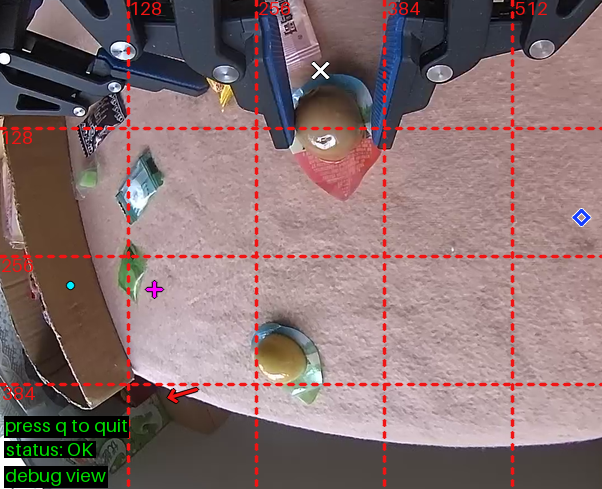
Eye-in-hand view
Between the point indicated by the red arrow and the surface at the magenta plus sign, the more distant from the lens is the point indicated by the red arrow.
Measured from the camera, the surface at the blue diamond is 103 mm away.
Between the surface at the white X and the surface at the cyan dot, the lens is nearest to the surface at the white X.
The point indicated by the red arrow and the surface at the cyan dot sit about 663 mm from each other.
